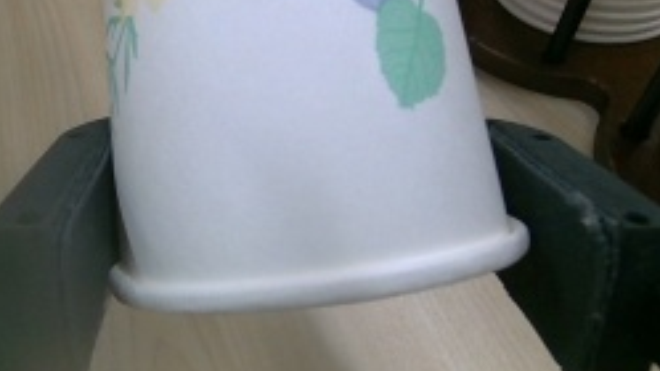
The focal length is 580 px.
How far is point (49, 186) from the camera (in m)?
0.068
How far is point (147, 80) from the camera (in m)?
0.064
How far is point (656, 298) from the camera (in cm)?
6.3
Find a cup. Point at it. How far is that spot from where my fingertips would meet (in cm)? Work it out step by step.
Where the fingertips would meet: at (296, 154), depth: about 11.2 cm
Cup: at (287, 43), depth: about 5.9 cm
Forward = object depth - fingertip depth = 5.9 - 11.2 = -5.3 cm
Right of the fingertips: about -0.5 cm
Down from the fingertips: about -1.4 cm
Straight-line distance = sqrt(forward^2 + right^2 + down^2) = sqrt((-5.3)^2 + (-0.5)^2 + (-1.4)^2) = 5.5 cm
